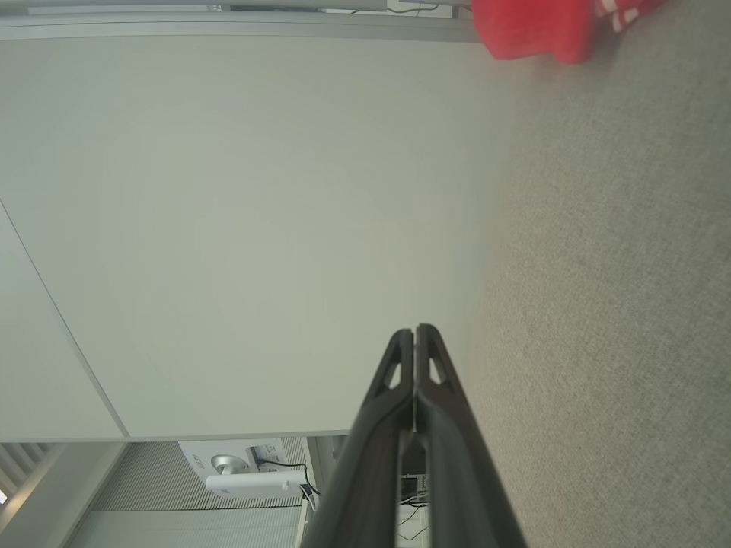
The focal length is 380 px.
[request] please estimate depth for the spot at (654, 121)
[inches]
[reply] In this image, the depth of the spot at (654, 121) is roughly 6.5 inches.
[request] Estimate depth: the spot at (613, 429). [inches]
[reply] From the viewpoint of this photo, the spot at (613, 429) is 7.5 inches away.
[request] Is the spot at (526, 151) farther from the camera than the spot at (667, 41)? Return a boolean.
[reply] true
[request] Report the depth value at the spot at (652, 48). [inches]
[reply] In camera coordinates, the spot at (652, 48) has a depth of 6.7 inches.
[request] whats closer to the camera the spot at (635, 383) or the spot at (727, 502)
[reply] Comparing how far the spot at (635, 383) and the spot at (727, 502) are from the camera, the nearer is the spot at (727, 502).
[request] Let me check the distance from the spot at (654, 121) to the spot at (526, 151). [inches]
[reply] The direct distance between the spot at (654, 121) and the spot at (526, 151) works out to 6.4 inches.
